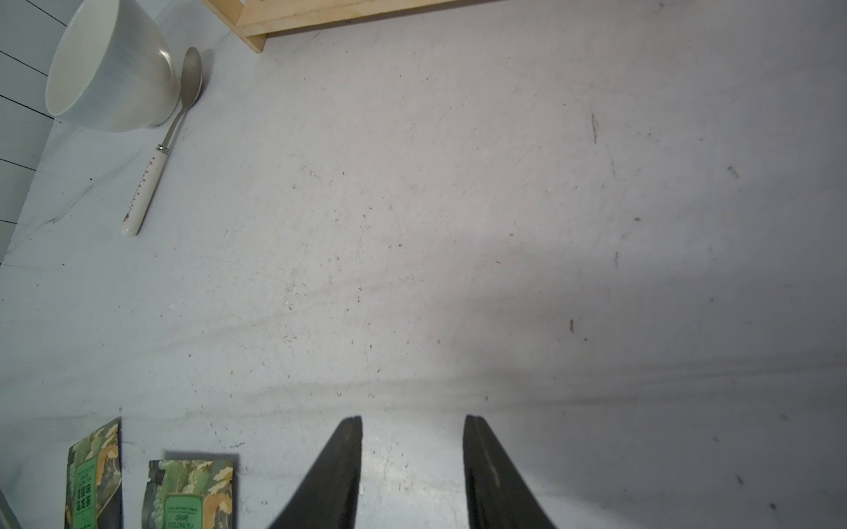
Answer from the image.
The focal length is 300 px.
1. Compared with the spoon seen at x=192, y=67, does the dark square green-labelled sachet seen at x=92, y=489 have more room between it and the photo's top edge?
Yes.
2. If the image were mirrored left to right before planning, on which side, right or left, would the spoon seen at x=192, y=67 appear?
Right.
